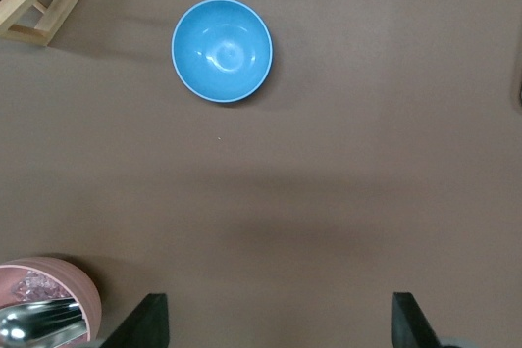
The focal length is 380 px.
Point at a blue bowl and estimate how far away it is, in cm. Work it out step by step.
Pixel: (220, 40)
Endpoints: (172, 50), (272, 50)
Size in pixels = 272 - 172 = 100 px
Physical size ≈ 13.4 cm
Distance = focal length · physical size / size in pixels = 380 · 13.4 / 100 = 50.9 cm
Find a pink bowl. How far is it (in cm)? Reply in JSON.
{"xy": [4, 275], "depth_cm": 57.4}
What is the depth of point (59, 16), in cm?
53.2
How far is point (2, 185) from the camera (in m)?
0.589
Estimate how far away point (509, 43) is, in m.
0.546
